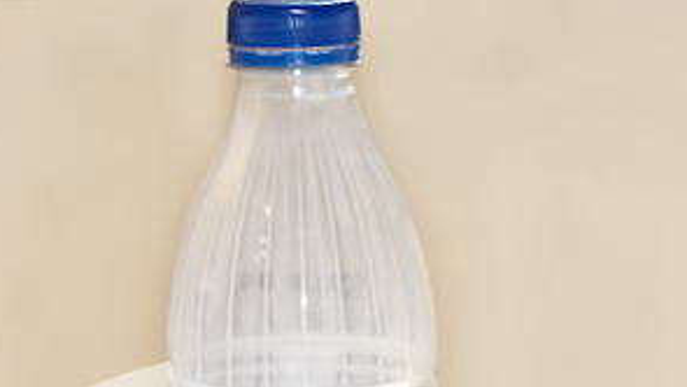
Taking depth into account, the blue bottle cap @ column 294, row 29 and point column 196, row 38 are 0.15 m apart.
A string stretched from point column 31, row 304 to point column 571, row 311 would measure 0.20 m.
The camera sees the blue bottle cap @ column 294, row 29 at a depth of 0.76 m.
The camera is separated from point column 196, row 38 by 0.90 m.
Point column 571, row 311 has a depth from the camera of 0.91 m.
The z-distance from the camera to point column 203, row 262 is 0.82 m.
